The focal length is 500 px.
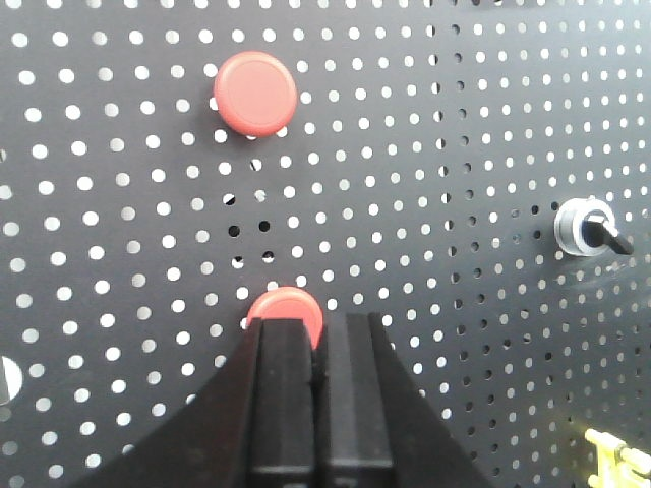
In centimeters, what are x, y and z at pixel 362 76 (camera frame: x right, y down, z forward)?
(2.7, -7.9, 27.3)

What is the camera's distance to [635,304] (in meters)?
0.361

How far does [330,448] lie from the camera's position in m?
0.074

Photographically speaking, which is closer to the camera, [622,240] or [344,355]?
[344,355]

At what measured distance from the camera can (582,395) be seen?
34.6 centimetres

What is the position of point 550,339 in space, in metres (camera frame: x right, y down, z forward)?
(0.156, 0.077, 0.333)

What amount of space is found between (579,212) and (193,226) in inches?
9.03

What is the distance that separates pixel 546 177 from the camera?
316 millimetres

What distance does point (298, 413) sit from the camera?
3.31 inches

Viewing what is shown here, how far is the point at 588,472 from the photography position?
1.144ft

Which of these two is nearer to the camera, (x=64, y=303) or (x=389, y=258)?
(x=64, y=303)

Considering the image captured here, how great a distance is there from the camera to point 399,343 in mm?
293

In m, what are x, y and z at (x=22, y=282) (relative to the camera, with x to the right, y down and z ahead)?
(-0.128, 0.026, 0.222)

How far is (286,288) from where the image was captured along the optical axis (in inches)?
9.70

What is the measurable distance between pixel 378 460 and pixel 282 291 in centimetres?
17.7

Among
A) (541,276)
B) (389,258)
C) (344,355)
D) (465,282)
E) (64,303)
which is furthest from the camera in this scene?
(541,276)

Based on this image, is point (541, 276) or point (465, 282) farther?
point (541, 276)

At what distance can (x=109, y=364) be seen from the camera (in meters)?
0.236

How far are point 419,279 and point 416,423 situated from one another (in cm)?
22.1

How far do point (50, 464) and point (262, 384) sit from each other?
7.68 inches

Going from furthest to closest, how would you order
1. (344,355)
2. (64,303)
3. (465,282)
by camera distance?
(465,282)
(64,303)
(344,355)

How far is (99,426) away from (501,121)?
27.2cm

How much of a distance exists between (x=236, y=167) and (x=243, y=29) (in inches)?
2.72
